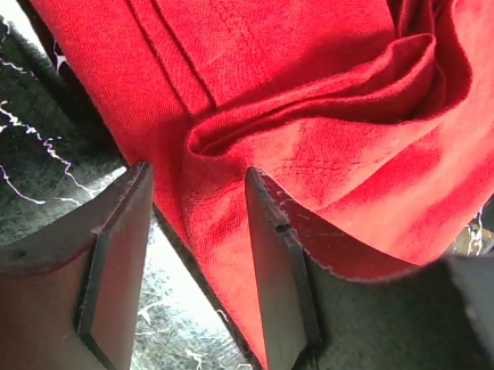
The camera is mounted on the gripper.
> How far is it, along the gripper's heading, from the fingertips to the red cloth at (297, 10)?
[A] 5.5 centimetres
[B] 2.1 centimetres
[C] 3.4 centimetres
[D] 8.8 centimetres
A
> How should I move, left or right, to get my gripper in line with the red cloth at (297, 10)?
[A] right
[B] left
A
